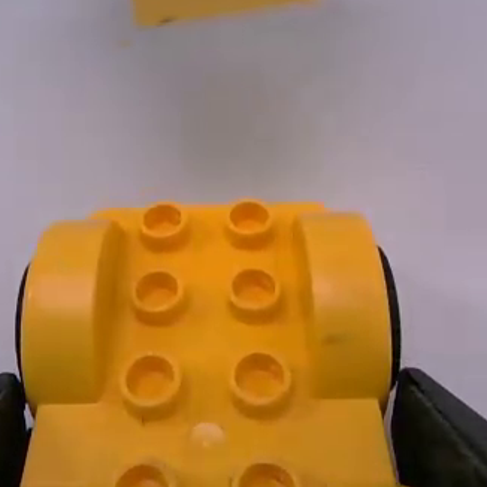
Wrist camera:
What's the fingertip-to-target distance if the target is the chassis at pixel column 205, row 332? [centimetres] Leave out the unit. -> 1.3
